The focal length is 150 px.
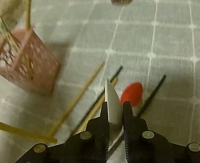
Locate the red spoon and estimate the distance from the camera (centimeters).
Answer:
(132, 90), 21.0 centimeters

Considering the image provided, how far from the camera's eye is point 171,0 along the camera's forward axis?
0.857ft

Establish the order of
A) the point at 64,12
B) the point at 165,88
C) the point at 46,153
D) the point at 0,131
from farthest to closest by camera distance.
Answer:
the point at 64,12, the point at 0,131, the point at 165,88, the point at 46,153

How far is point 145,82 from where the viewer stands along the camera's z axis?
0.704 ft

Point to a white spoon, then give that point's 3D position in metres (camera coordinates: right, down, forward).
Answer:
(113,104), at (0.010, 0.017, 0.114)

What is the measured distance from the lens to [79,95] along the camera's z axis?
23.7cm

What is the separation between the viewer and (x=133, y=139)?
80 mm

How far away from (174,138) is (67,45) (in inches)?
9.81

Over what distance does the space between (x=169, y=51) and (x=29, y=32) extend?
21.9 centimetres

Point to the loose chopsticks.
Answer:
(77,101)

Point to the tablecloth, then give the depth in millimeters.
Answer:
(189, 54), 207 millimeters

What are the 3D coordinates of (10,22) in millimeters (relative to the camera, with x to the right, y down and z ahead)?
(-418, -255, 562)

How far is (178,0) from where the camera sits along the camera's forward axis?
0.256 meters

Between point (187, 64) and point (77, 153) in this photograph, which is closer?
point (77, 153)

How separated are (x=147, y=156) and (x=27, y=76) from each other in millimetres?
190

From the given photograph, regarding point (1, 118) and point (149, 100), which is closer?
point (149, 100)

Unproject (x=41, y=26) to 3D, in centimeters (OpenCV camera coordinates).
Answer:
(-15.4, -13.5, 34.8)

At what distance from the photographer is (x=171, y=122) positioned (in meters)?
0.179

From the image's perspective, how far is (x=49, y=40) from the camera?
0.315 meters

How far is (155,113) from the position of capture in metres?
0.192

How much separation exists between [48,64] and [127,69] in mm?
133
